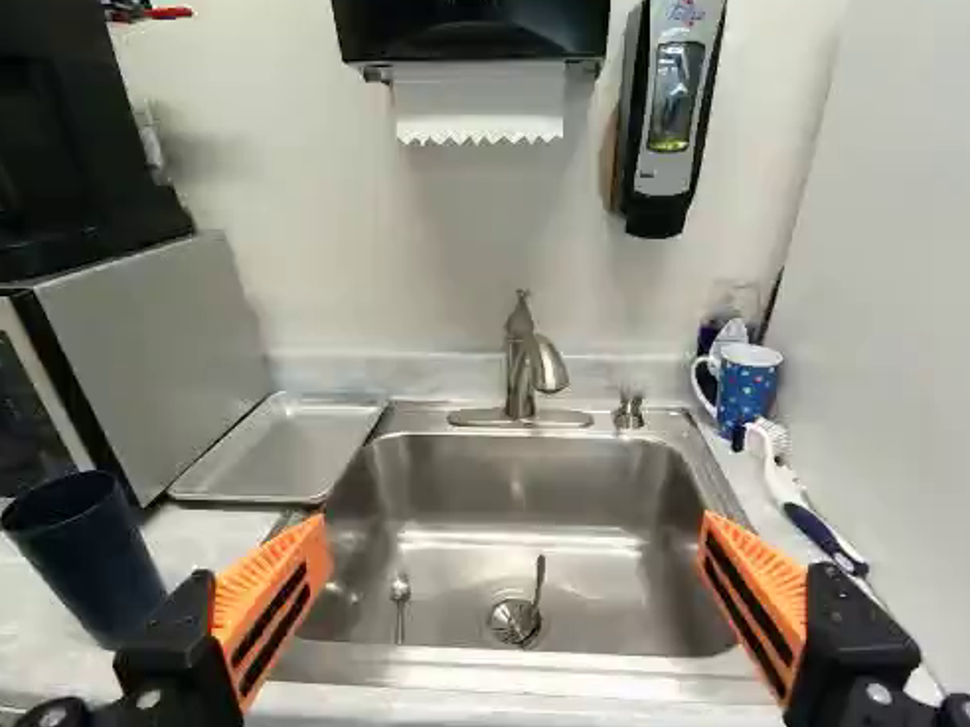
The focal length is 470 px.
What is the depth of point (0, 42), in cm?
41.0
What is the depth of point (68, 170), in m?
0.487
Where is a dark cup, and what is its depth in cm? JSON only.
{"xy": [72, 526], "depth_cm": 37.7}
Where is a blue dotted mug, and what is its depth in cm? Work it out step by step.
Position in the image: (749, 374)
Opposite edges: (721, 433), (761, 346)
Size in pixels = sqrt((761 - 721)**2 + (433 - 346)**2) = 96 px
Real size ~ 14.0 cm
Depth = focal length * real size / size in pixels = 470 * 14.0 / 96 = 68.5 cm
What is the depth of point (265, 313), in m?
0.846
